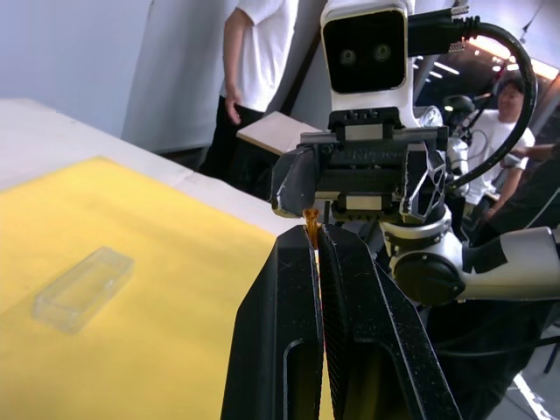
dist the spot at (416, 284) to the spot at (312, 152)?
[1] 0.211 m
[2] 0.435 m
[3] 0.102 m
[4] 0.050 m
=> 1
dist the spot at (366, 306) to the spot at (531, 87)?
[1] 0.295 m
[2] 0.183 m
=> 2
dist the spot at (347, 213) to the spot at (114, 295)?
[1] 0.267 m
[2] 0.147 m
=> 1
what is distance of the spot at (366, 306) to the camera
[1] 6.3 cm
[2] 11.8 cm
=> 1
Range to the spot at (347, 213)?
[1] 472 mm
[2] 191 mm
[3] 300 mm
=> 2
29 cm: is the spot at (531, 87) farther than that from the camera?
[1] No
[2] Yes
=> 1
